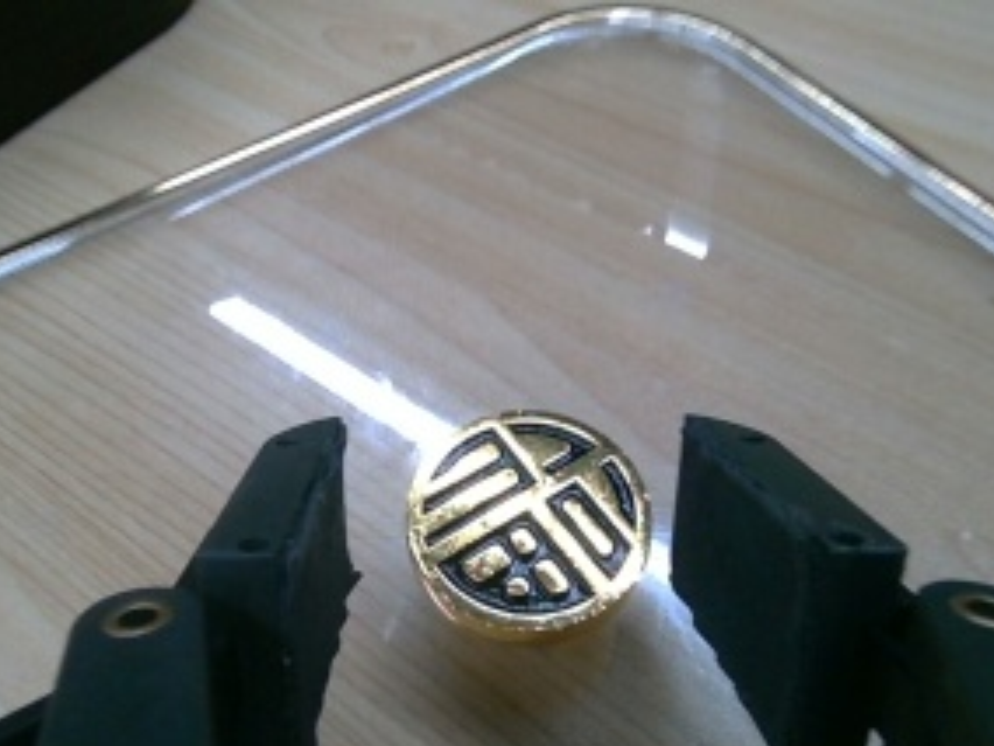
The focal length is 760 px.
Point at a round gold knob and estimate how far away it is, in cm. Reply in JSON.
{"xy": [526, 499], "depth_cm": 10.3}
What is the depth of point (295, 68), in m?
0.21
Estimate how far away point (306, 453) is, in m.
0.08
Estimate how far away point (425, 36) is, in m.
0.21
